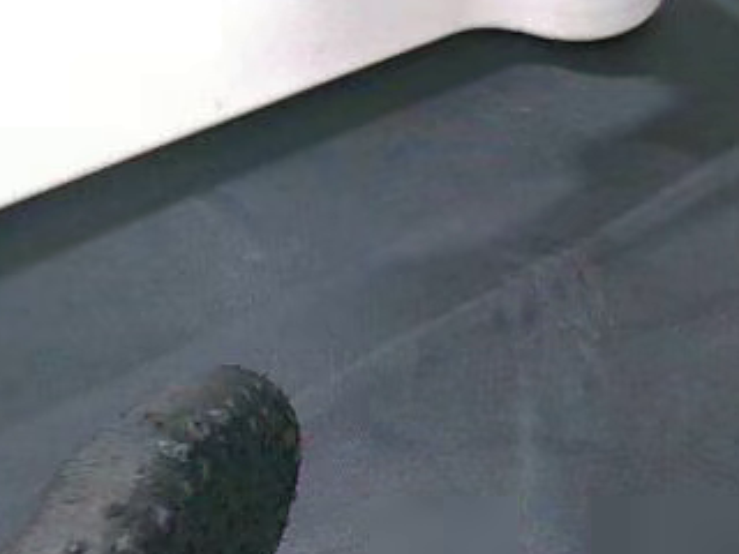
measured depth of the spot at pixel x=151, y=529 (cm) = 7.0
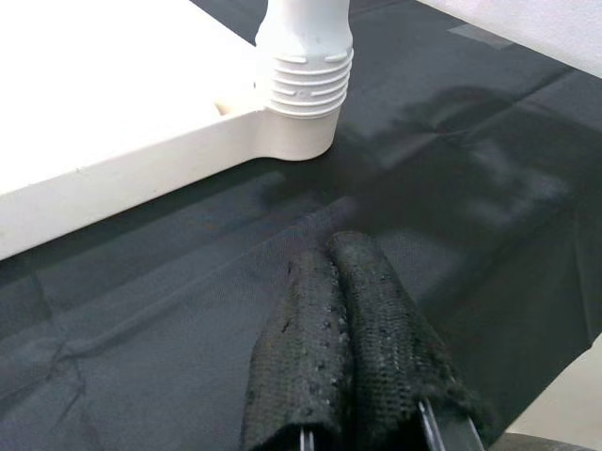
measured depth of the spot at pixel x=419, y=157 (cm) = 26.2
